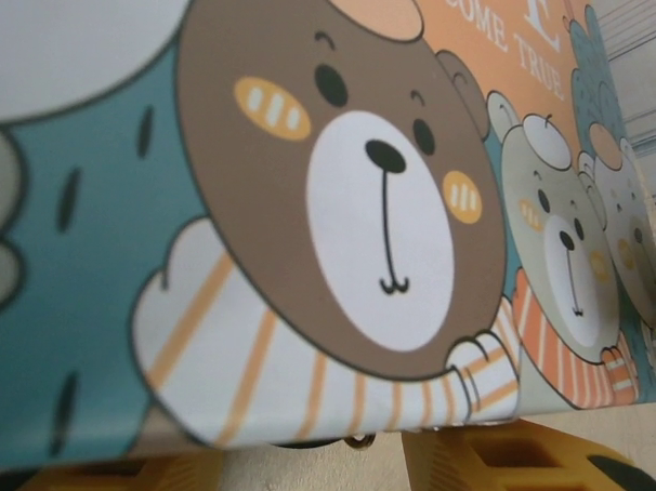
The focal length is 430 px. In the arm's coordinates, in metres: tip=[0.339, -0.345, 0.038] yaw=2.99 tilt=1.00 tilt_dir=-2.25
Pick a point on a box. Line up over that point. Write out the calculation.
Box: at (289, 215)
Going straight down, the gripper lands at: (314, 416)
Gap right in the image ~ -0.037 m
Gap up in the image ~ 0.022 m
Image right, in the arm's axes = (cos(yaw), sin(yaw)) = (cos(2.99), sin(2.99)) = (-0.989, 0.151)
Image up, in the arm's axes = (-sin(yaw), cos(yaw)) = (-0.151, -0.989)
Move = gap right * image right + gap up * image up = -0.037 * (-0.989, 0.151) + 0.022 * (-0.151, -0.989) = (0.033, -0.027) m
Target = tip + move = (0.339, -0.345) + (0.033, -0.027) = (0.372, -0.372) m
Distance to move = sqrt(0.033**2 + (-0.027)**2) = 0.043 m
Lined up already (within 0.02 m)? 0.043 >= 0.02, so no
